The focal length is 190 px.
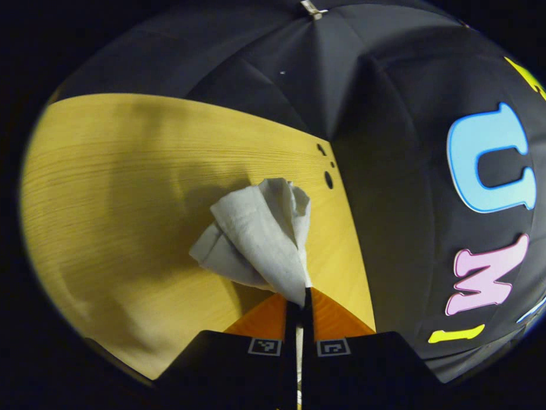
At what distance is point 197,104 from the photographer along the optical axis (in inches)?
8.43

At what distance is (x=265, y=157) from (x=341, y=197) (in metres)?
0.379

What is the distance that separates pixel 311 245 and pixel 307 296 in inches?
10.24

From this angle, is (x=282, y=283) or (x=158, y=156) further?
(x=158, y=156)

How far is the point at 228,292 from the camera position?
0.610ft

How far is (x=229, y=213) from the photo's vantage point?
0.439 ft

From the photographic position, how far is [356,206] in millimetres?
628

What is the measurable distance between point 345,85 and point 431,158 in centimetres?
38.8

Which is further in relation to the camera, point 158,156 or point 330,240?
point 330,240

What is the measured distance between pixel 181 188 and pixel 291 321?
0.169m

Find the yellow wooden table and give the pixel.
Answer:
(119, 185)

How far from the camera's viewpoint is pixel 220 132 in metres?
0.242

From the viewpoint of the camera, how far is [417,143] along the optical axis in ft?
1.330

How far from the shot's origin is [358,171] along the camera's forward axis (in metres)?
0.594

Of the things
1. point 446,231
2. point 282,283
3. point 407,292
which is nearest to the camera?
point 282,283

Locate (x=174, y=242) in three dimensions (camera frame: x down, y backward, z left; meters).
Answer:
(0.039, -0.160, 0.096)

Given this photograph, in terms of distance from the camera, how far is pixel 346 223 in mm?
580

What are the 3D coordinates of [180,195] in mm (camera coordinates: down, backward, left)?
(-12, -178, 97)
